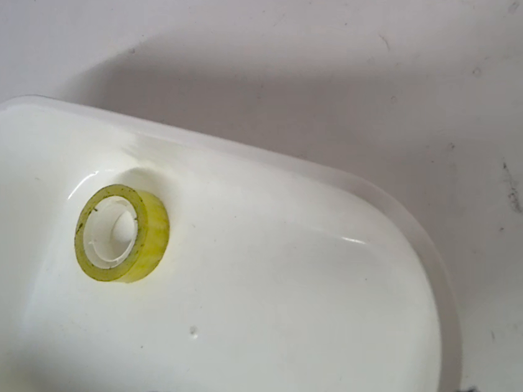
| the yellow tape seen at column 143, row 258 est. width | 52 millimeters |
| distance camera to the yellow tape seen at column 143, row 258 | 217 millimeters |
